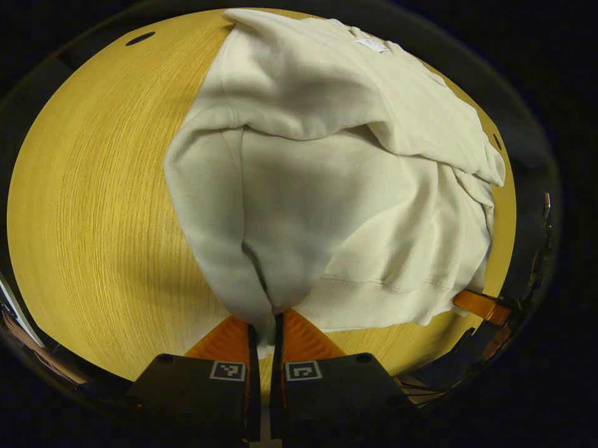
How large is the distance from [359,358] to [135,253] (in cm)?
17.1

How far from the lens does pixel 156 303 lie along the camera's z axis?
126 millimetres

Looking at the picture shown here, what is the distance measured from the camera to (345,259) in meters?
0.15

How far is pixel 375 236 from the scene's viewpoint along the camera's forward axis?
0.16 metres

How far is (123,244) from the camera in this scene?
0.375 feet

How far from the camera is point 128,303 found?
11.8cm

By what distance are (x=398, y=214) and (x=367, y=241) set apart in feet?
0.14

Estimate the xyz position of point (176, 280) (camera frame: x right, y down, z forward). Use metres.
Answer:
(-0.094, 0.050, 0.129)

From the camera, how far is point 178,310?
0.13m

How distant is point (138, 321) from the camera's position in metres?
0.12

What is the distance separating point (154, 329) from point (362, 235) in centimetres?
21.3

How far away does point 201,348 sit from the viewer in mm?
72

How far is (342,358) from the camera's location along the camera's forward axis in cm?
6.5

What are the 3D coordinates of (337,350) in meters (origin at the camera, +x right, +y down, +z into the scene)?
(0.022, 0.071, 0.081)

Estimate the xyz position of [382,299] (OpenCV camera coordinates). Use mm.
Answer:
(80, 78, 162)
